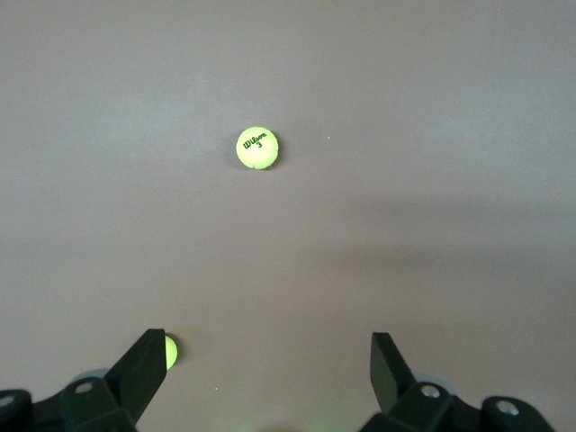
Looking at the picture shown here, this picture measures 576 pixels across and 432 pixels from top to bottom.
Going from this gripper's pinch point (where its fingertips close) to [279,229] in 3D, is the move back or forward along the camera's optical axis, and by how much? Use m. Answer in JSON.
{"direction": "forward", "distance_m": 0.469}

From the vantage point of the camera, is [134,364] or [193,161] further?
[193,161]

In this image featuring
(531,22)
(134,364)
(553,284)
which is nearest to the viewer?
(134,364)

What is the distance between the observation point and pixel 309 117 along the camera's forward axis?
601mm

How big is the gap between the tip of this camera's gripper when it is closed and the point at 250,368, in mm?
569

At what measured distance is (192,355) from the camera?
0.678 m

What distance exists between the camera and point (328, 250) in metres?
0.639

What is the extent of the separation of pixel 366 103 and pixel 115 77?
0.433 m

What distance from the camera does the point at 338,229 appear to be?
0.632 meters

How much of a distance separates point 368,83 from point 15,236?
0.697m

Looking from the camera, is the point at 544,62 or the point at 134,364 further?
the point at 544,62

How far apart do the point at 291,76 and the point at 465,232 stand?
0.416 m

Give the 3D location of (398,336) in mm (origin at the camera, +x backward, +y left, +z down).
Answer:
(-665, -205, 222)

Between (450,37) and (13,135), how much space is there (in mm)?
773

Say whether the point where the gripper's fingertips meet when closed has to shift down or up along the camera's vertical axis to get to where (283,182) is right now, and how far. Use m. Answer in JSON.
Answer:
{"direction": "up", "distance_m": 0.129}

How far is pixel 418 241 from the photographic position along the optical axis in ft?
2.079

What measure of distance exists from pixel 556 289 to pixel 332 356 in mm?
438

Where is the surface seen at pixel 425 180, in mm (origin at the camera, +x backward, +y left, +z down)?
(-616, -238, -70)

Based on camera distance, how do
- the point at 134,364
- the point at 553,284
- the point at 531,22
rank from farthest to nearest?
the point at 553,284 → the point at 531,22 → the point at 134,364

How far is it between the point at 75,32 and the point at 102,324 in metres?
0.526

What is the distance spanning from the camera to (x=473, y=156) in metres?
0.607

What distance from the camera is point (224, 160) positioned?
2.018ft

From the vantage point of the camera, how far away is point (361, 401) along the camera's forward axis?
68.9cm

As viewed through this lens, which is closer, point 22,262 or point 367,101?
point 367,101

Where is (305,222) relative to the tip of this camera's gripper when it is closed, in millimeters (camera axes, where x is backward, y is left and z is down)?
(-467, -37, -57)

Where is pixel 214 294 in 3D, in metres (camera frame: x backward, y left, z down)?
(-0.656, 0.143, 0.141)

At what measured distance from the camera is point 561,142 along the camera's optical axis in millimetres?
602
